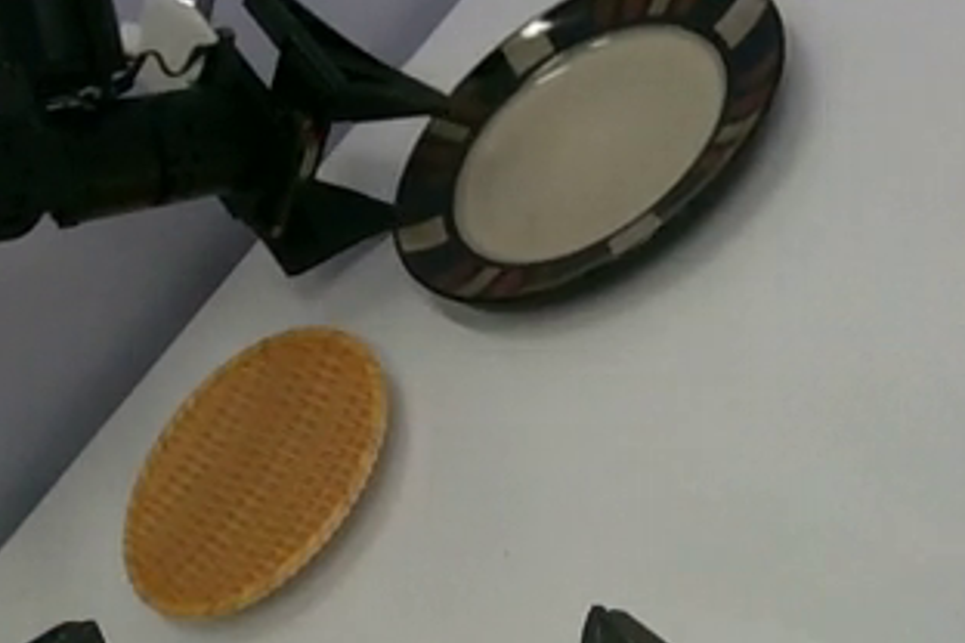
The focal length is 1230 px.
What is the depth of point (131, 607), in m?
0.679
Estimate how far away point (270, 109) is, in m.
0.632
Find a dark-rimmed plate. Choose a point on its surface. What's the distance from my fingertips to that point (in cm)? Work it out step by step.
Where the fingertips would meet: at (343, 640), depth ≈ 14.9 cm
Dark-rimmed plate: at (598, 131), depth ≈ 64.4 cm
Forward = object depth - fingertip depth = 64.4 - 14.9 = 49.5 cm
Right of the fingertips ≈ 11.7 cm
Down from the fingertips ≈ -20.4 cm
Straight-line distance = √(forward² + right² + down²) = √(49.5² + 11.7² + (-20.4)²) = 54.8 cm
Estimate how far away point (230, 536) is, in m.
0.641
